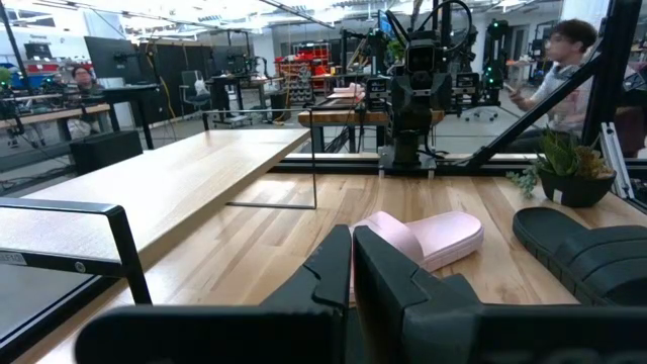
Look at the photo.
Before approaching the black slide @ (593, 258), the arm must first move 26.2 centimeters to the right and 12.7 centimeters down.
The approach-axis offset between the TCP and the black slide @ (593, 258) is 18.8 centimeters.
